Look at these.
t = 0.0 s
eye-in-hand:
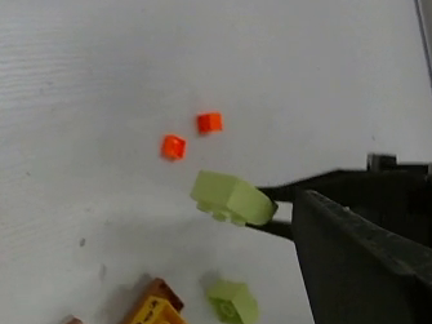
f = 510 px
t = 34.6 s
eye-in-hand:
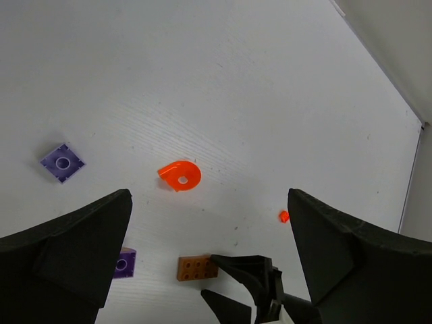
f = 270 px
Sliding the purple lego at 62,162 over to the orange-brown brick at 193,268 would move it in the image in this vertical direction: down.
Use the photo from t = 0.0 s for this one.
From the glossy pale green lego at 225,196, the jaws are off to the left as seen in the photo.
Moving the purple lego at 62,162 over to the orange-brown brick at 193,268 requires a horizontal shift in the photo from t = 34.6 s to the right.
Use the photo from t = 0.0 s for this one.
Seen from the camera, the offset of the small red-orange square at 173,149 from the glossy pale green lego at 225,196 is 1.1 inches to the left, 1.1 inches up and 3.8 inches forward.
